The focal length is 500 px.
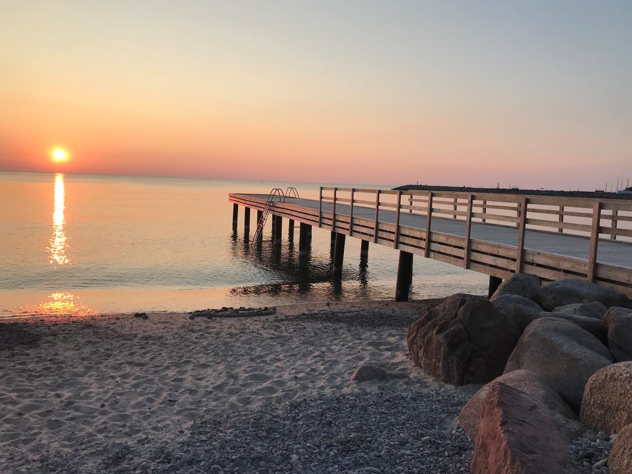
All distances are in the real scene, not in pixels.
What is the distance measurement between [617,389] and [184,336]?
660cm

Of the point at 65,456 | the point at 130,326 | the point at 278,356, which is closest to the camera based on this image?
the point at 65,456

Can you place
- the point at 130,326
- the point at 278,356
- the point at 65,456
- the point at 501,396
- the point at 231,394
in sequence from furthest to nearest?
the point at 130,326
the point at 278,356
the point at 231,394
the point at 65,456
the point at 501,396

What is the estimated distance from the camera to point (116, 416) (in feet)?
16.9

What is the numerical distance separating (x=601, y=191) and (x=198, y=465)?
80.0 m

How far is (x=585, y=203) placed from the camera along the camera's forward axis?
7.99m

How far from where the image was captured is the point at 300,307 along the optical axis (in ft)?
38.3

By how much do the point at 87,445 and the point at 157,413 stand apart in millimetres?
841

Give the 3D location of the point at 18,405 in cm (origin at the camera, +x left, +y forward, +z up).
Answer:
(321, 541, -182)

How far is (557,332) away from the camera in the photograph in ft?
15.7

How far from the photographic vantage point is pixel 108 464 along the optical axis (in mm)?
4121

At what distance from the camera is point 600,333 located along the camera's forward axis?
17.0 feet

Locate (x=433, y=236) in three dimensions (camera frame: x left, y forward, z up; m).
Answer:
(-2.73, 11.72, 0.02)

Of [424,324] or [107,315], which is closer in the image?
[424,324]

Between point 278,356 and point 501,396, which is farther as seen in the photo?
point 278,356

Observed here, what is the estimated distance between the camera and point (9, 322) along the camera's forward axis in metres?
10.1

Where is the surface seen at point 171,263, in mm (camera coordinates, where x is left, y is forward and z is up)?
(5830, 20238, -1075)

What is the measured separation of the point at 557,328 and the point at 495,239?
651cm

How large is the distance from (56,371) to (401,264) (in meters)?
9.74

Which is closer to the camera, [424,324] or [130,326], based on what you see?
[424,324]

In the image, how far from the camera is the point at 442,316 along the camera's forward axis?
5827 millimetres

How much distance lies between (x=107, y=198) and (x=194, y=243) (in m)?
48.7

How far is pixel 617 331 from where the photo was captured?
4861mm
